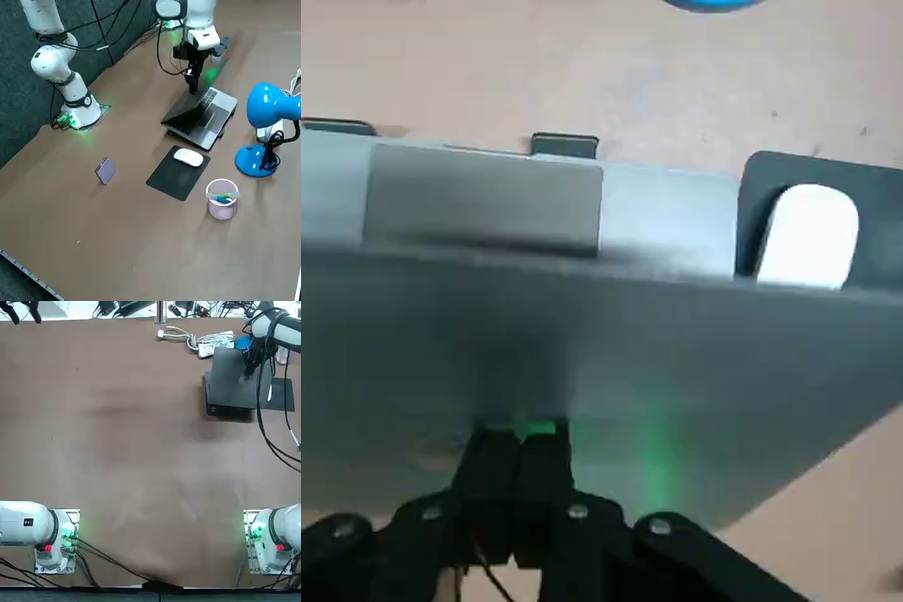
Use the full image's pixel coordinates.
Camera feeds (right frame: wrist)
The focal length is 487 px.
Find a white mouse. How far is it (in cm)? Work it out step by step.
Pixel: (805, 234)
Edge pixels: (767, 228), (855, 246)
Apparent span = sqrt((855 - 767)^2 + (246 - 228)^2) = 90 px
True span: about 5.9 cm
Distance = focal length * true span / apparent span = 487 * 5.9 / 90 = 31.9 cm
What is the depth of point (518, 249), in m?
0.280
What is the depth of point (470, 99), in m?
0.298
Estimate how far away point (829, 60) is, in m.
0.298
